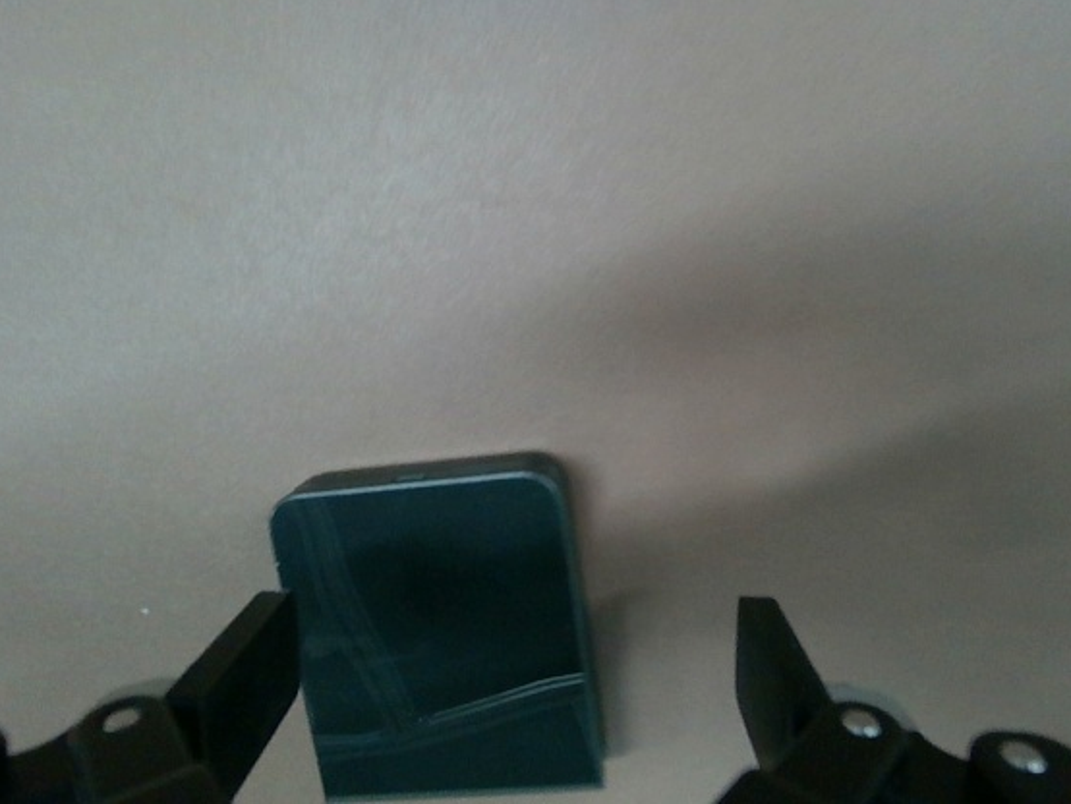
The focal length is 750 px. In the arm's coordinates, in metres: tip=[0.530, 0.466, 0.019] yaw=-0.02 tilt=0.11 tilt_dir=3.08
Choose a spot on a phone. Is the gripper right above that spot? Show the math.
Phone: at (434, 576)
Going straight down, the gripper lands at: (531, 593)
Error right in the picture ≈ -0.023 m
Error up in the picture ≈ 0.004 m
Picture right, in the arm's axes = (cos(yaw), sin(yaw)) = (cos(-0.02), sin(-0.02)) = (1.000, -0.020)
Picture up, in the arm's axes = (-sin(yaw), cos(yaw)) = (0.020, 1.000)
Move = error right · picture right + error up · picture up = -0.023 · (1.000, -0.020) + 0.004 · (0.020, 1.000) = (-0.023, 0.004) m
Target = tip + move = (0.530, 0.466) + (-0.023, 0.004) = (0.507, 0.470) m
Length of the move = √((-0.023)² + 0.004²) = 0.023 m
Lined up (within 0.02 m)? 0.023 ≥ 0.02, so no
